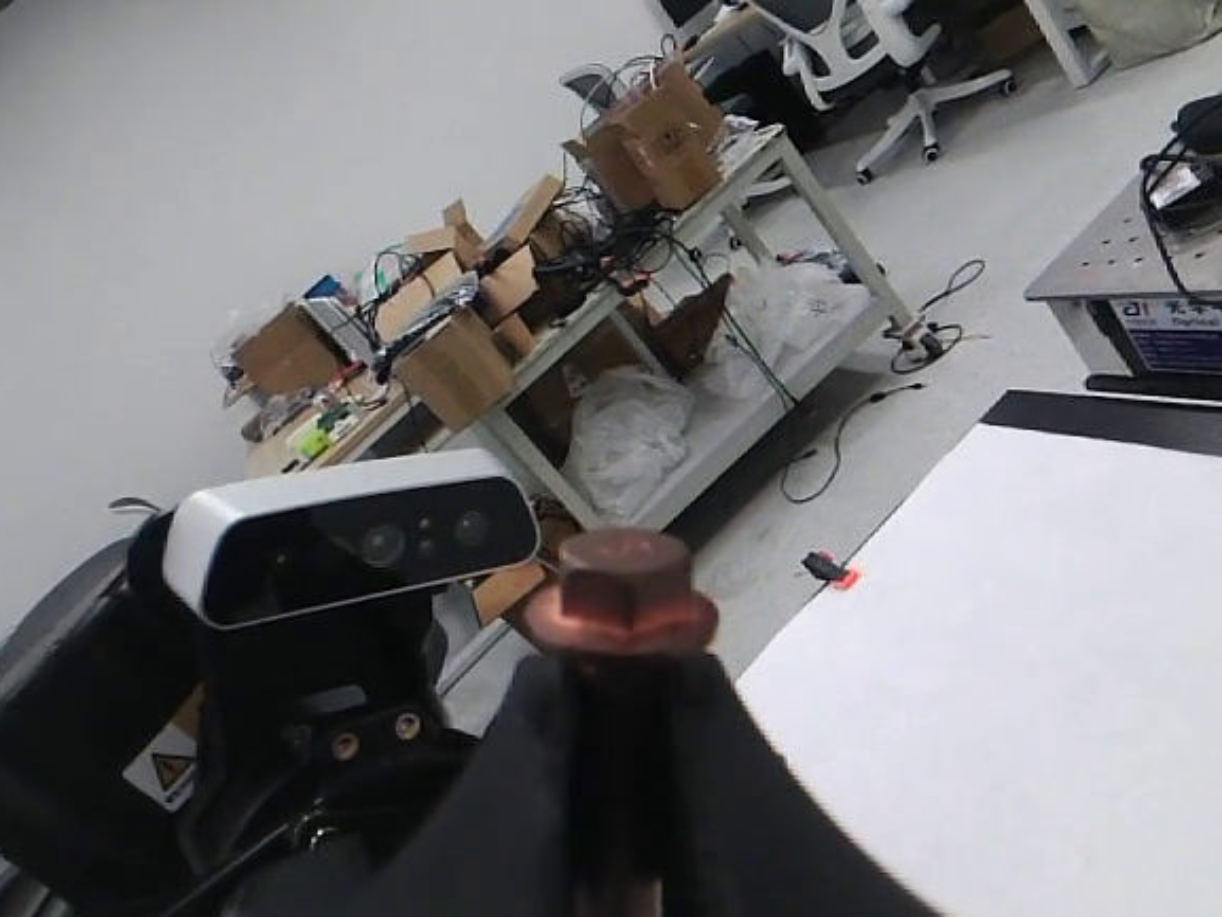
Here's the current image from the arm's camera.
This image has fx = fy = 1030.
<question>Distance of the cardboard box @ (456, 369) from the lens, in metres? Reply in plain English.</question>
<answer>I'd say 2.43 m.</answer>
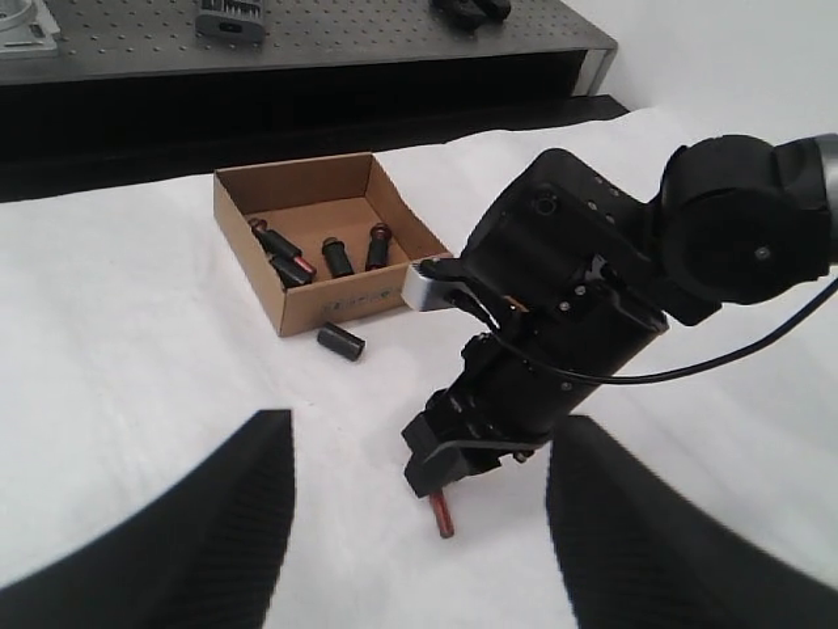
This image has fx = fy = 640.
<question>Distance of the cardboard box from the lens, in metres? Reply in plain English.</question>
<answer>I'd say 0.60 m.</answer>
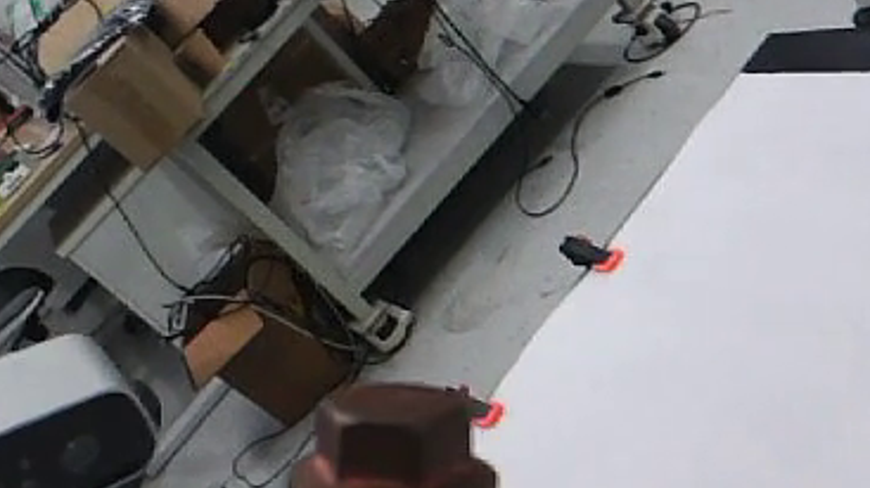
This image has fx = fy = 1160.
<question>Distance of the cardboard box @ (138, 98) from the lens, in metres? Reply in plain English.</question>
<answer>I'd say 2.37 m.</answer>
